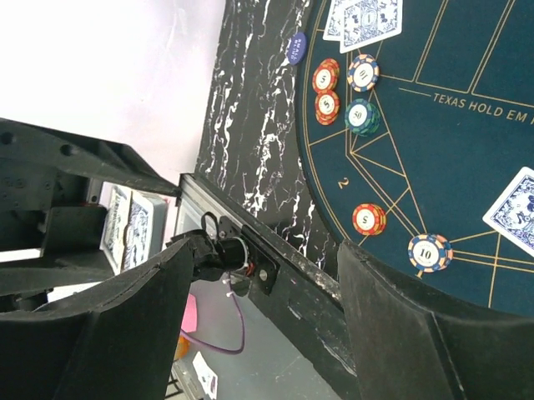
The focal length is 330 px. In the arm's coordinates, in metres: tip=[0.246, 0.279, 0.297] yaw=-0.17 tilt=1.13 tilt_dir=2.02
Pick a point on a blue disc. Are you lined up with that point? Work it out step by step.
Blue disc: at (296, 47)
Spot straight below the gripper: (482, 217)
Gap right in the picture ≈ -0.254 m
Gap up in the picture ≈ 0.250 m
Picture right, in the arm's axes = (cos(yaw), sin(yaw)) = (cos(-0.17), sin(-0.17)) = (0.986, -0.169)
Picture up, in the arm's axes = (-sin(yaw), cos(yaw)) = (0.169, 0.986)
Move = gap right × picture right + gap up × picture up = -0.254 × (0.986, -0.169) + 0.250 × (0.169, 0.986) = (-0.208, 0.289) m
Target = tip + move = (0.246, 0.279) + (-0.208, 0.289) = (0.038, 0.568) m
Distance to move = √((-0.208)² + 0.289²) = 0.356 m
Lined up (within 0.02 m)? 0.356 ≥ 0.02, so no
